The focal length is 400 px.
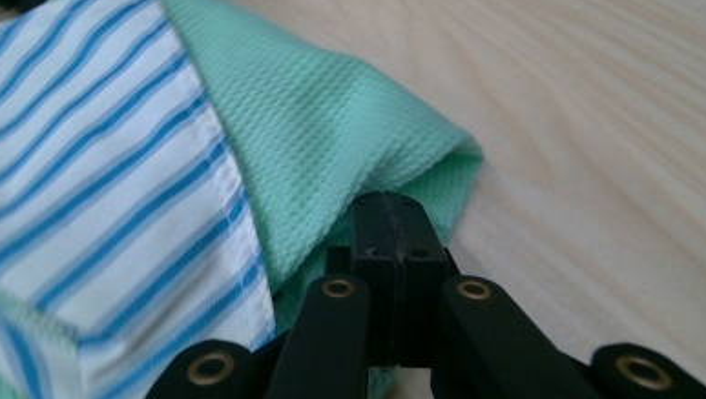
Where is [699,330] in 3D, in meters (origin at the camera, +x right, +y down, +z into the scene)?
(0.092, 0.035, 0.108)

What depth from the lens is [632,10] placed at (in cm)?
14.8

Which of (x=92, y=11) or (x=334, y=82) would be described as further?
(x=92, y=11)

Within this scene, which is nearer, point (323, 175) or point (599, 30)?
point (323, 175)

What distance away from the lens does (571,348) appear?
0.350 feet

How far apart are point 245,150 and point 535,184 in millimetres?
88

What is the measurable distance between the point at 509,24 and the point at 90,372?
0.550ft

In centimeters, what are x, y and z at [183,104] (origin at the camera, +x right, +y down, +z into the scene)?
(-4.9, -2.7, 11.2)

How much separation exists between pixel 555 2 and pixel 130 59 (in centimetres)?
15.5

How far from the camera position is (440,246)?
7.8 cm

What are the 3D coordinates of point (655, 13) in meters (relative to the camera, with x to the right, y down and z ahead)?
(0.111, -0.068, 0.147)

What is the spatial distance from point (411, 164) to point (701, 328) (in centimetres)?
9.0

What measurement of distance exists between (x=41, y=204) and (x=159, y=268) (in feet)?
0.150

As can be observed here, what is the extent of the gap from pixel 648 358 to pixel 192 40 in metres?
0.141

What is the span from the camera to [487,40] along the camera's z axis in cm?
14.5

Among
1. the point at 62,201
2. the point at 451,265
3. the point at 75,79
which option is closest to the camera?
the point at 451,265

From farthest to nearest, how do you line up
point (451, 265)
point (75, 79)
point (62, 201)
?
point (75, 79), point (62, 201), point (451, 265)

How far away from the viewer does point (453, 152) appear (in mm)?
111

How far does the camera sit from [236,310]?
91 millimetres

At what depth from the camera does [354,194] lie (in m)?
0.095

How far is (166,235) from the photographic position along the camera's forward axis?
0.096m

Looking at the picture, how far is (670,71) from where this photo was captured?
0.137 meters

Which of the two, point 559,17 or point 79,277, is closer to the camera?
point 79,277
